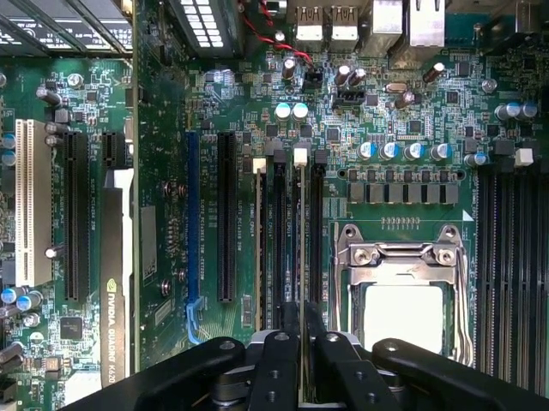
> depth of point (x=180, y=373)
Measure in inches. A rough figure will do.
3 in
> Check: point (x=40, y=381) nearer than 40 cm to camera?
Yes
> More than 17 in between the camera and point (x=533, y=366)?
No
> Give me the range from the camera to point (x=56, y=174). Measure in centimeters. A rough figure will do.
18 cm
